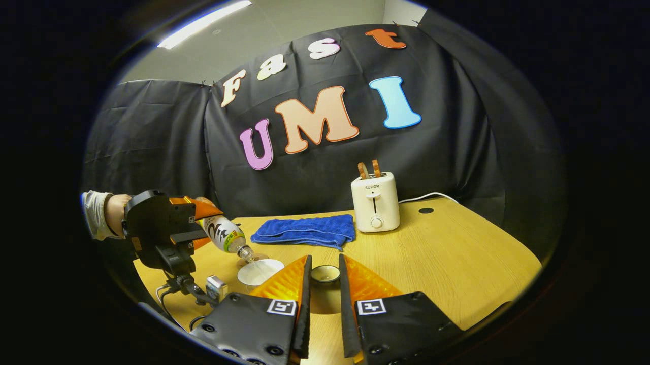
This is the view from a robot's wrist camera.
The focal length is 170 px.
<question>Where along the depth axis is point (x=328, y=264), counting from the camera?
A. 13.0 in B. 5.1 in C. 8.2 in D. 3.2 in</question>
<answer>A. 13.0 in</answer>
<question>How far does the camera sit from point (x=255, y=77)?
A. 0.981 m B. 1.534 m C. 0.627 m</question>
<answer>A. 0.981 m</answer>
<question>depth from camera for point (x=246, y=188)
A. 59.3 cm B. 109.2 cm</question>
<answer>B. 109.2 cm</answer>
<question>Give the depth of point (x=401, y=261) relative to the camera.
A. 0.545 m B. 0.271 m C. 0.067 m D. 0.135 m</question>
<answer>B. 0.271 m</answer>
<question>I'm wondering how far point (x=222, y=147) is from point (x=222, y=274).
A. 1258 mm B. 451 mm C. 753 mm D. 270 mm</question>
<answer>A. 1258 mm</answer>
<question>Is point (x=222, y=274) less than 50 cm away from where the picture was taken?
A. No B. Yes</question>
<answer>B. Yes</answer>
